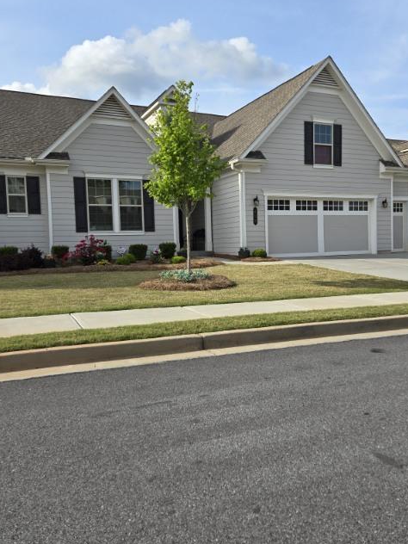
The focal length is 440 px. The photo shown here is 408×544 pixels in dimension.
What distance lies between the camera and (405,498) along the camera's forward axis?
2.54 meters

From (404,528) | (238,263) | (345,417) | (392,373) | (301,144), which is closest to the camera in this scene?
(404,528)

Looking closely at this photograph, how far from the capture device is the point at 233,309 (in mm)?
7781

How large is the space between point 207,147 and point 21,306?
575 cm

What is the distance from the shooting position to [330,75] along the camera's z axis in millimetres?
19006

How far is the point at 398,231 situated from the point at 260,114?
936 cm

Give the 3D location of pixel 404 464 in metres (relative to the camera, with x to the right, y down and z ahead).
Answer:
(1.32, 1.26, 2.91)

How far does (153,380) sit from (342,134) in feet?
58.9

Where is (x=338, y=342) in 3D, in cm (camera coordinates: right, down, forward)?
(186, 97, 611)

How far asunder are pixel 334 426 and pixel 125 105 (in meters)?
16.2

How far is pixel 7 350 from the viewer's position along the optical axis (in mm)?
5193

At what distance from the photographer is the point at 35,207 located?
16.8 metres

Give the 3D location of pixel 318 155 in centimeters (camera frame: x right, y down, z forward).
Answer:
(503, -515, 1933)

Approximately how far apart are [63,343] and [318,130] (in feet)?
55.6

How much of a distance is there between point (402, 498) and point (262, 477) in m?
0.81

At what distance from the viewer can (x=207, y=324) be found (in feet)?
21.1

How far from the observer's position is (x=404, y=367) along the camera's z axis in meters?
4.90

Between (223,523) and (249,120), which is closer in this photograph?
(223,523)

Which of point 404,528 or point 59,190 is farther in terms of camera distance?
point 59,190

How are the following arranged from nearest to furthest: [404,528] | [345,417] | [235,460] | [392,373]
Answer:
[404,528], [235,460], [345,417], [392,373]

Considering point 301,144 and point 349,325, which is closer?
point 349,325

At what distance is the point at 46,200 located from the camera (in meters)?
17.0

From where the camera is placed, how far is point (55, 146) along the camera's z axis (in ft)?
53.0
